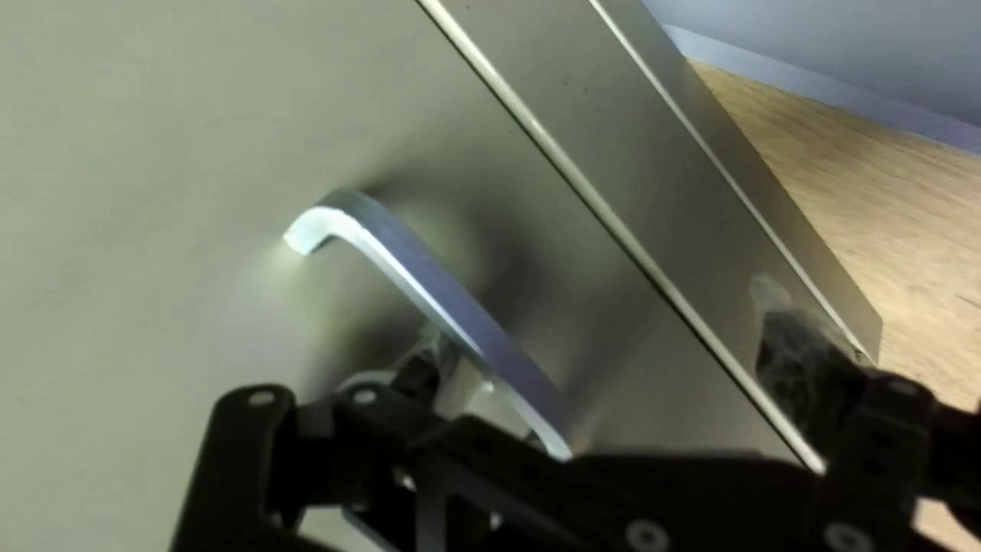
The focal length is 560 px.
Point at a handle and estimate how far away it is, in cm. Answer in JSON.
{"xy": [449, 307], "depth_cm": 13.3}
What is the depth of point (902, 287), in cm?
31.4
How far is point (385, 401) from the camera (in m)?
0.111
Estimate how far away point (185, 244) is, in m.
0.135
